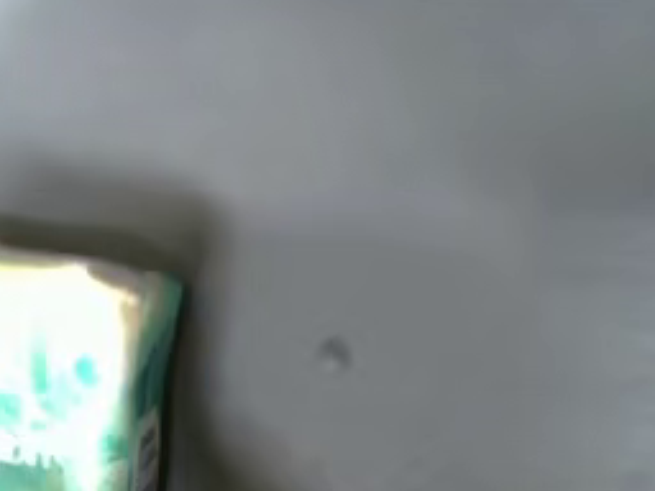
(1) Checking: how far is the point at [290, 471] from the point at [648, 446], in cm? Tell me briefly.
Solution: About 7.0 cm apart.
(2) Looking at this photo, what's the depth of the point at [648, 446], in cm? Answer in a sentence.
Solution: I'd say 15.5 cm.
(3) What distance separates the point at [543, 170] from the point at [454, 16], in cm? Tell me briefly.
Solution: Approximately 3.3 cm.
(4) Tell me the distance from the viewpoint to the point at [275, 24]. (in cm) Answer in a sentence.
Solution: That's 16.6 cm.
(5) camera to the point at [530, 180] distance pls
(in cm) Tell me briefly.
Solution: Approximately 15.8 cm.
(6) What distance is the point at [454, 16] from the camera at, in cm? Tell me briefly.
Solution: Close to 15.9 cm.
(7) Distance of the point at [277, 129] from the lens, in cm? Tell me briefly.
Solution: Close to 16.7 cm.
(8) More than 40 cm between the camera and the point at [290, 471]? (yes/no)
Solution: no
